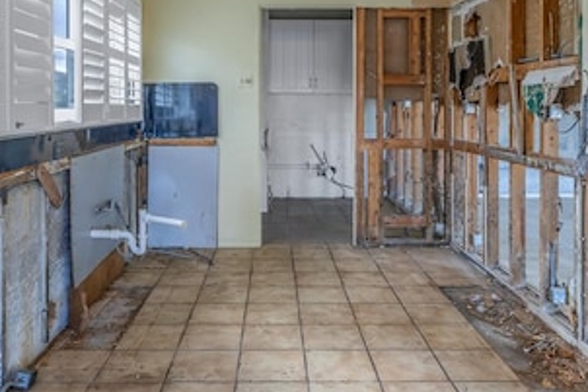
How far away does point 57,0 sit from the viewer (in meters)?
3.13

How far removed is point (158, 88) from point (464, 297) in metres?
3.24

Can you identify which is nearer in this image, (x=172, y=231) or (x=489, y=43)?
(x=489, y=43)

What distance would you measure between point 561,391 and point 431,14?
3517mm

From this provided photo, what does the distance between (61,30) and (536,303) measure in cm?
350

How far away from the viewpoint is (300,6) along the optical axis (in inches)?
193

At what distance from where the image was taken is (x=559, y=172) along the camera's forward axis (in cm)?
313

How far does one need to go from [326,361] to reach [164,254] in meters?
2.46

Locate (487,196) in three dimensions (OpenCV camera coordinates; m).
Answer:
(1.57, -0.02, 4.24)

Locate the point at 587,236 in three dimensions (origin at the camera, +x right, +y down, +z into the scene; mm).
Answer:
(1659, 218, 2964)

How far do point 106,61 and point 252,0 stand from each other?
170 centimetres

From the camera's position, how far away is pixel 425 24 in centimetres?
493

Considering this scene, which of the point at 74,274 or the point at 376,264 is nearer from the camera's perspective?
the point at 74,274

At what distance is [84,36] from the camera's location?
3382mm

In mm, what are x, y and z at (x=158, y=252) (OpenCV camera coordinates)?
(-1235, 490, 5014)

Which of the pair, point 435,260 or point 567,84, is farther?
point 435,260

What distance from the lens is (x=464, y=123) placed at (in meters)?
4.68

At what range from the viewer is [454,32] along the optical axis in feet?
15.6

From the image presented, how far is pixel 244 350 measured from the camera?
10.1ft

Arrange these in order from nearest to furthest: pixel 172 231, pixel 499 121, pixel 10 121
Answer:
pixel 10 121, pixel 499 121, pixel 172 231

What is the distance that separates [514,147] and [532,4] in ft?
3.22

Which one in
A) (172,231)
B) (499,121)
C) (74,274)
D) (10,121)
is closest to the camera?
(10,121)

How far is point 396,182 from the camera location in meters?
7.13
